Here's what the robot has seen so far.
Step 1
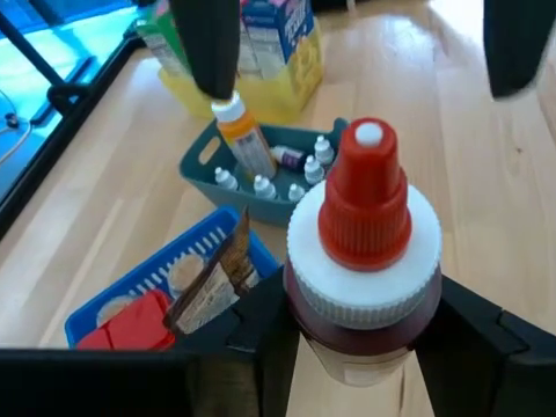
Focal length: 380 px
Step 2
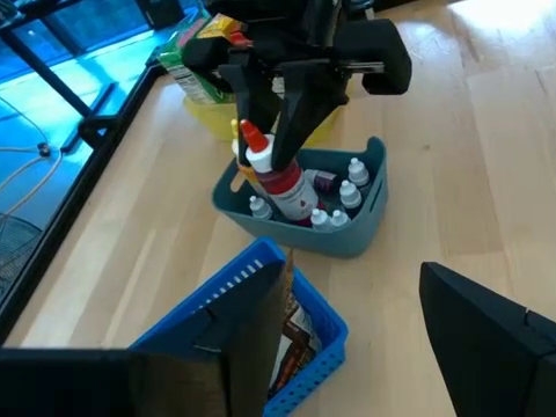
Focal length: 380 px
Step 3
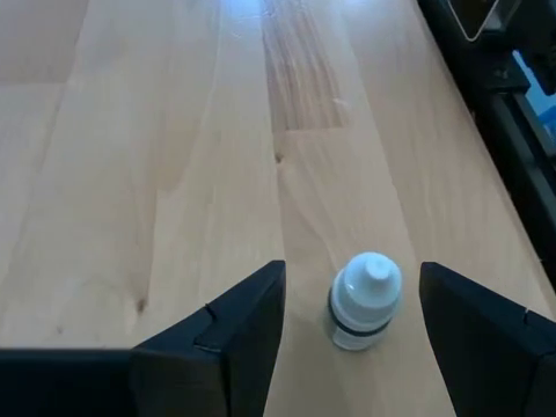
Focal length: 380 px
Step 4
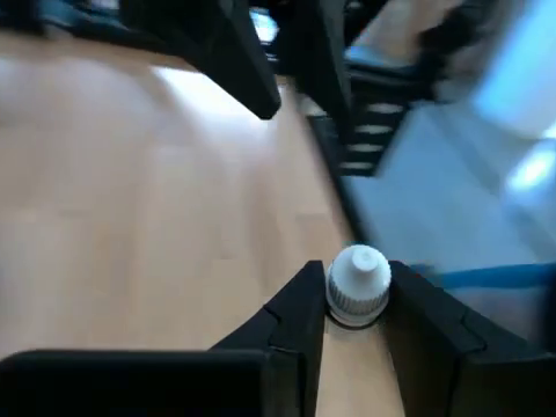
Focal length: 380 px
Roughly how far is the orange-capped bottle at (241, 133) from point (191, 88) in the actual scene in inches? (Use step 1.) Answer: 6.8
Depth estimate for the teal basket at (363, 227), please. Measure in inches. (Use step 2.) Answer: 11.7
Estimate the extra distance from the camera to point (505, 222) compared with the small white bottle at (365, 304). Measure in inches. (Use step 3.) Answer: 2.0
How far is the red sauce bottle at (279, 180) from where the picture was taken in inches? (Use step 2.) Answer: 11.6
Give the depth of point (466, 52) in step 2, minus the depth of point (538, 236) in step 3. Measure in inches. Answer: 11.5
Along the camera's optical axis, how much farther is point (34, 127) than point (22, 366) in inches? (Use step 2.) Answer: 130.7
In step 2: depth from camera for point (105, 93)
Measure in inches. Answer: 129.1
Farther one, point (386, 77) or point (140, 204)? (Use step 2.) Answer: point (140, 204)
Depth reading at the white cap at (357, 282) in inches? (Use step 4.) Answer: 3.3
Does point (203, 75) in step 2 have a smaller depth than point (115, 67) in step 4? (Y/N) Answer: Y
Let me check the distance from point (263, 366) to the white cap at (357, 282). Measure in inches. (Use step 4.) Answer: 2.0
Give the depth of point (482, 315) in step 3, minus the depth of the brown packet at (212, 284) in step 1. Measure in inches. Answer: -6.2
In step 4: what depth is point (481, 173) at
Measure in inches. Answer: 88.6
